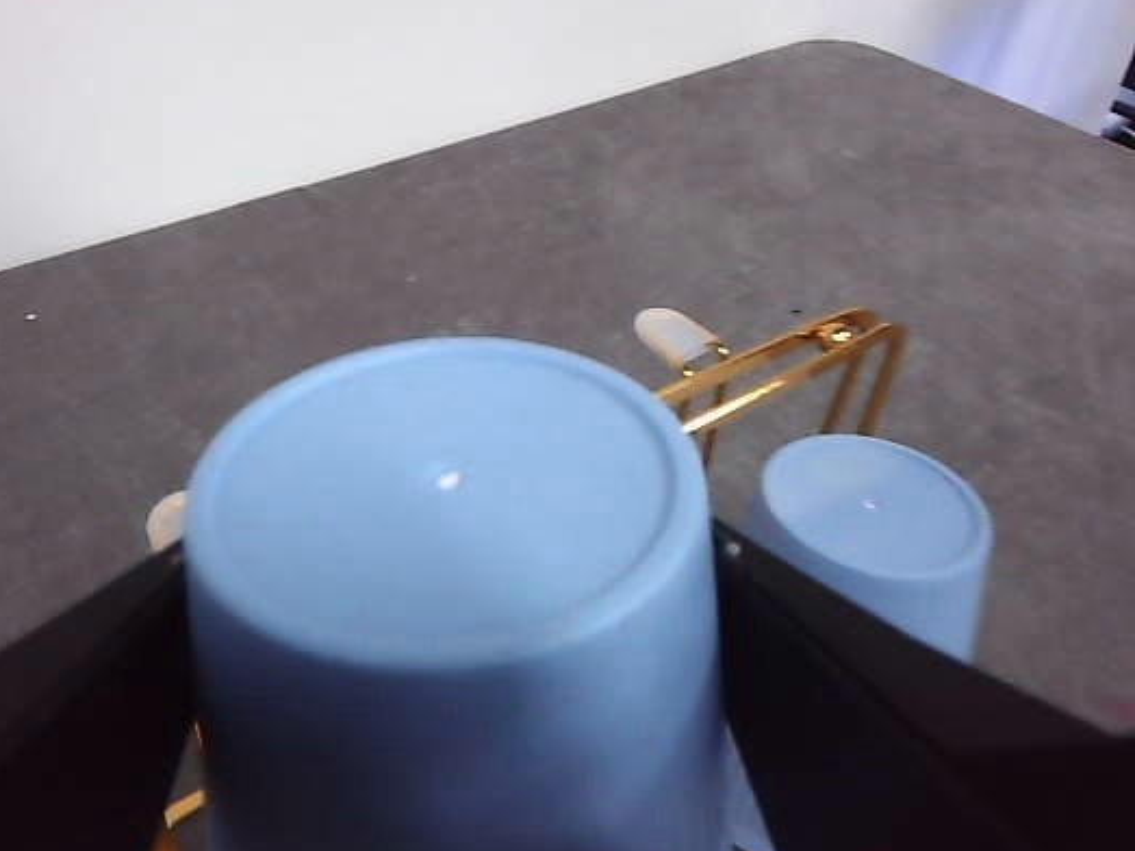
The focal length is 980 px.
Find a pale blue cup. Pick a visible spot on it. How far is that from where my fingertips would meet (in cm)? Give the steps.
Where the fingertips would meet: at (456, 556), depth ≈ 13.3 cm
Pale blue cup: at (448, 541), depth ≈ 9.8 cm
Ahead = object depth − fingertip depth = 9.8 − 13.3 = -3.5 cm
Right of the fingertips ≈ -0.1 cm
Down from the fingertips ≈ -0.8 cm
Distance = √(ahead² + right² + down²) = √((-3.5)² + (-0.1)² + (-0.8)²) = 3.6 cm
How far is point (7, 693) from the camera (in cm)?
8.7
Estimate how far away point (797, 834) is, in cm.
10.3
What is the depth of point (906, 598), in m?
0.243
